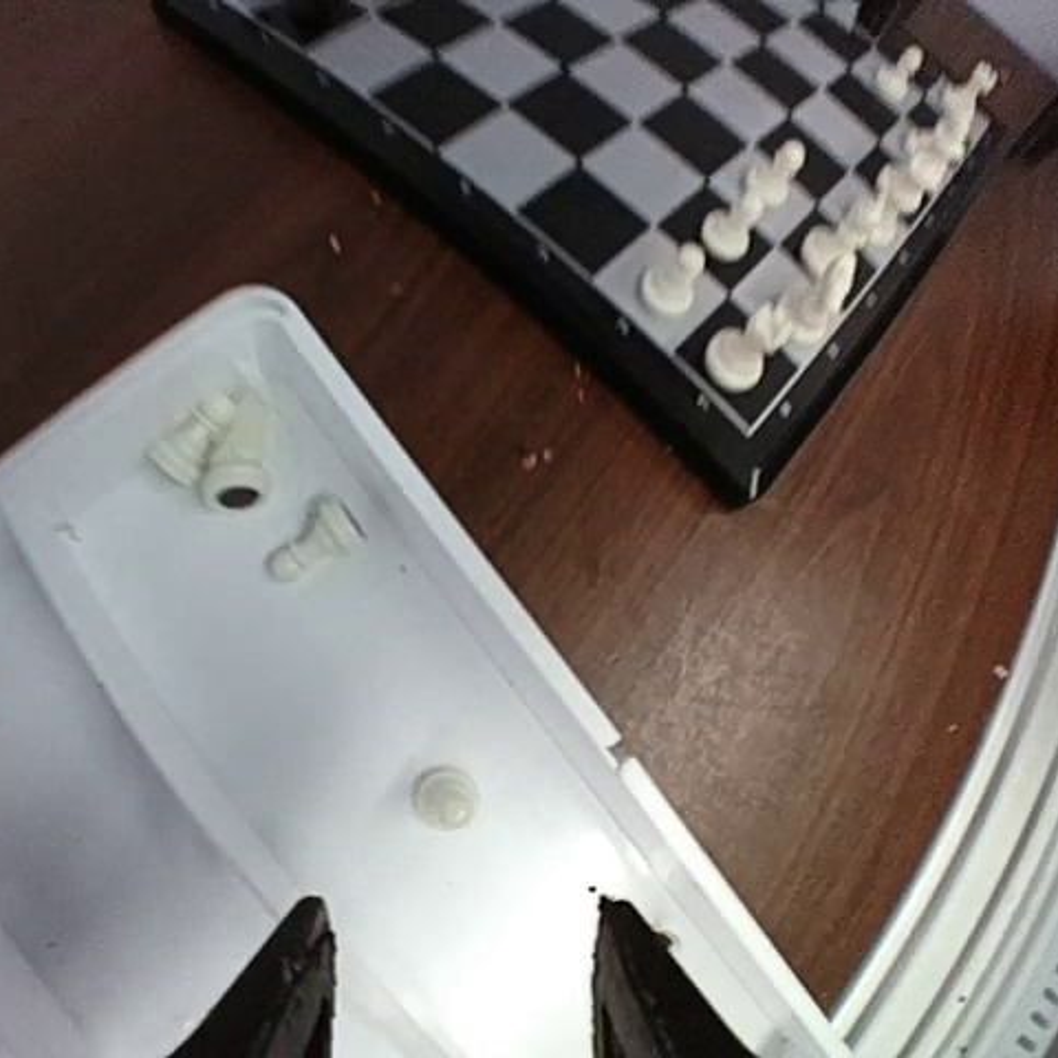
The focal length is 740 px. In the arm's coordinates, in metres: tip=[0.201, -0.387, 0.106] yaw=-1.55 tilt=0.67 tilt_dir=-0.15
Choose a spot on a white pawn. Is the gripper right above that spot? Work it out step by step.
White pawn: at (666, 285)
Spot straight below the gripper: (419, 838)
Gap right in the picture ≈ 0.066 m
Gap up in the picture ≈ 0.150 m
Picture right, in the arm's axes = (cos(yaw), sin(yaw)) = (cos(-1.55), sin(-1.55)) = (0.021, -1.000)
Picture up, in the arm's axes = (-sin(yaw), cos(yaw)) = (1.000, 0.021)
Move = gap right × picture right + gap up × picture up = 0.066 × (0.021, -1.000) + 0.150 × (1.000, 0.021) = (0.151, -0.063) m
Goal = tip + move = (0.201, -0.387) + (0.151, -0.063) = (0.352, -0.450) m
Length of the move = √(0.151² + (-0.063)²) = 0.164 m
Lined up (within 0.02 m)? 0.164 ≥ 0.02, so no
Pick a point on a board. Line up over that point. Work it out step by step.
Board: at (574, 133)
Spot straight below the gripper: (419, 838)
Gap right in the picture ≈ 0.044 m
Gap up in the picture ≈ 0.211 m
Picture right, in the arm's axes = (cos(yaw), sin(yaw)) = (cos(-1.55), sin(-1.55)) = (0.021, -1.000)
Picture up, in the arm's axes = (-sin(yaw), cos(yaw)) = (1.000, 0.021)
Move = gap right × picture right + gap up × picture up = 0.044 × (0.021, -1.000) + 0.211 × (1.000, 0.021) = (0.212, -0.040) m
Goal = tip + move = (0.201, -0.387) + (0.212, -0.040) = (0.413, -0.427) m
Length of the move = √(0.212² + (-0.040)²) = 0.216 m
Lined up before moving (within 0.02 m)? 0.216 ≥ 0.02, so no
